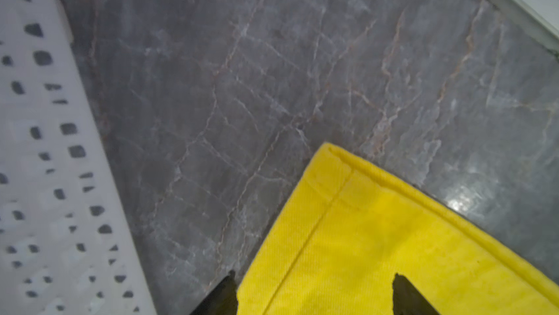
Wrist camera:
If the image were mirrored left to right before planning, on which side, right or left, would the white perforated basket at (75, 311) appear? right
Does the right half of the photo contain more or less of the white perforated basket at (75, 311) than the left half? less
